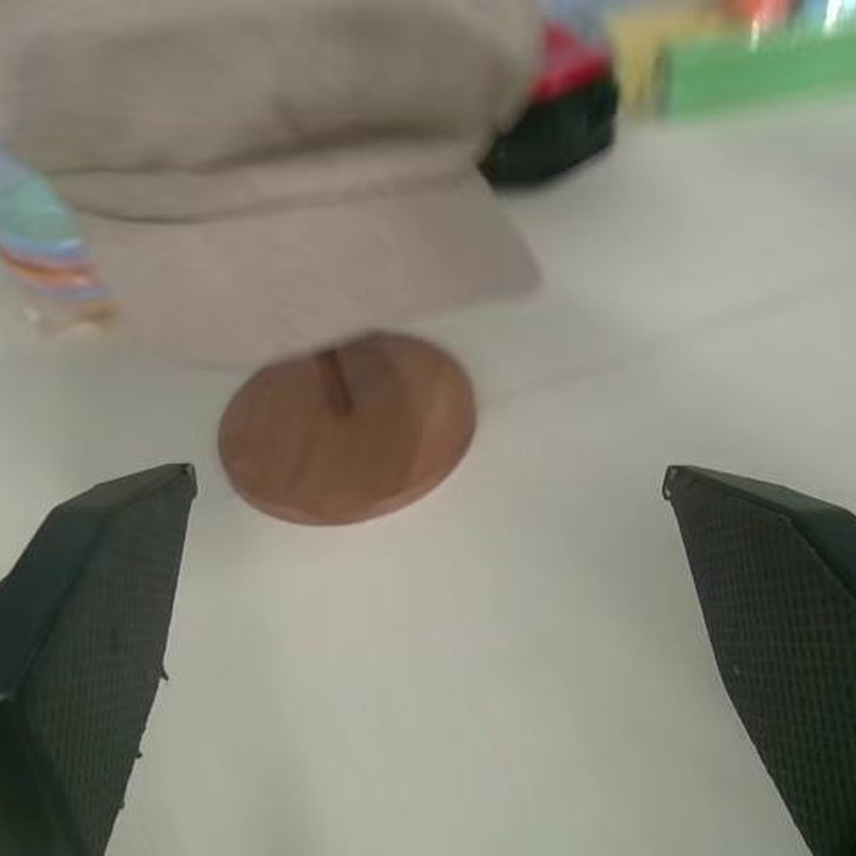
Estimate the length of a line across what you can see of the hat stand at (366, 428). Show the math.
True span ≈ 13.8 cm
Opposite edges: (227, 470), (473, 397)
Apparent span = sqrt((473 - 227)^2 + (470 - 397)^2) = 257 px
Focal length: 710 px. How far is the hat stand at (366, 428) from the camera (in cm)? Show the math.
Distance from the camera = focal length * true span / apparent span = 710 * 13.8 / 257 = 38.1 cm
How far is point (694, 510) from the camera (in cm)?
9.5
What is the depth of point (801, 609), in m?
0.072
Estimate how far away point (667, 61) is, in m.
0.572
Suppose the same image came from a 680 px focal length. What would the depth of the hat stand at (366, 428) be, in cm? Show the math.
Distance from the camera = focal length * true span / apparent span = 680 * 13.8 / 257 = 36.5 cm
